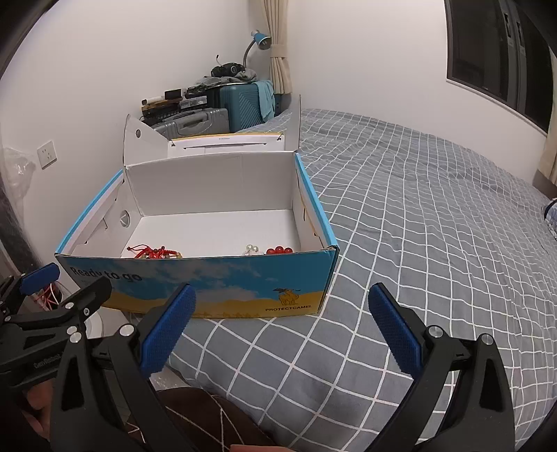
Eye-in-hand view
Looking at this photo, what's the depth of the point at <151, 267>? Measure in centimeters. around 16.8 centimeters
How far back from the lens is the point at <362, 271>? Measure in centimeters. around 30.0 centimeters
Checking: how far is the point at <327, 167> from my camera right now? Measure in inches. around 24.6 inches
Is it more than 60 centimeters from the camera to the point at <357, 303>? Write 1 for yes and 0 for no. 0
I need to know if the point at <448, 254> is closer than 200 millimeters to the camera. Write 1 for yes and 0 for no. 0
